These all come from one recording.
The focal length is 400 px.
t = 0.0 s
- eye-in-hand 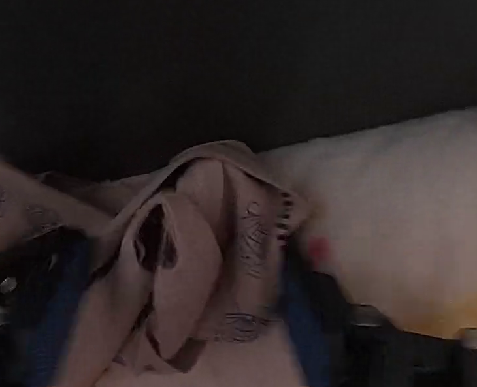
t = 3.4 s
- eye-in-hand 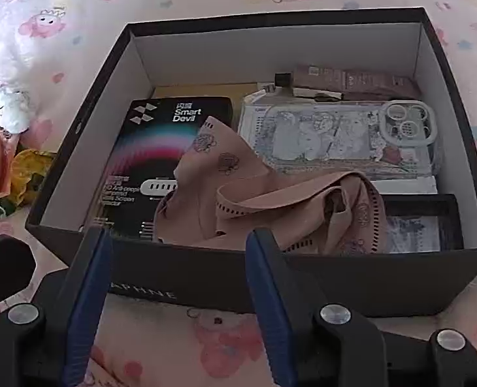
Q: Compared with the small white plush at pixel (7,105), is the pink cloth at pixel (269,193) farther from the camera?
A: nope
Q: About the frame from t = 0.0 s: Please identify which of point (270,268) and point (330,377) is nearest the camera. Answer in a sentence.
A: Point (330,377) is closest.
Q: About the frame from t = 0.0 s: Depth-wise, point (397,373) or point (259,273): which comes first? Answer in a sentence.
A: That would be point (397,373).
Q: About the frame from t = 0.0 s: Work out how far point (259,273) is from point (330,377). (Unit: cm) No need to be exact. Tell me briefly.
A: Just about 5 centimeters.
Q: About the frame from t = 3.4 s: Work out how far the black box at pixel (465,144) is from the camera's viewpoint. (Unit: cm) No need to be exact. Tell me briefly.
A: Roughly 25 centimeters.
